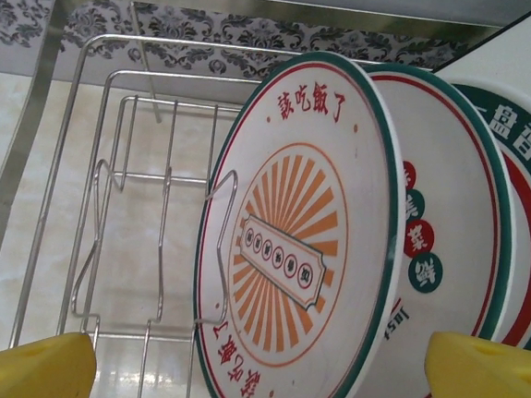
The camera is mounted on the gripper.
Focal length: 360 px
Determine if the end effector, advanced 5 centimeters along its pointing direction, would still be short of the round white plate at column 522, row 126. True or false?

True.

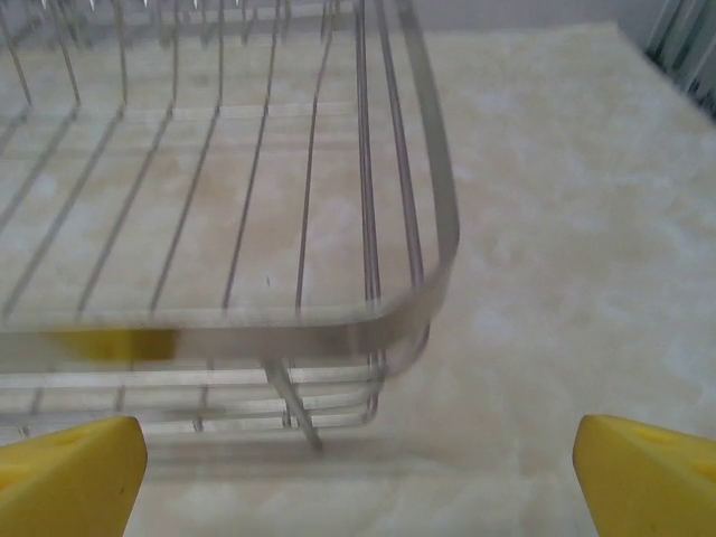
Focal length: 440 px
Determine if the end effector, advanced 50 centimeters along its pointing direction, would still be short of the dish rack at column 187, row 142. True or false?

False.

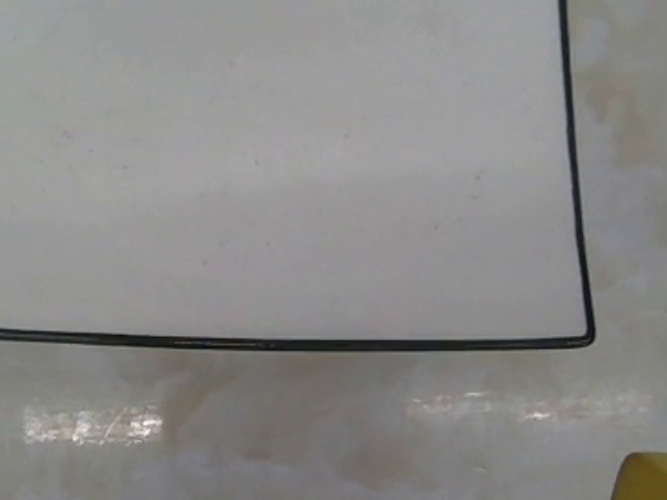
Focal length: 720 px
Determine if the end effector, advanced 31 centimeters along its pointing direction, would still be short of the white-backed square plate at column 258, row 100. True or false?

False.

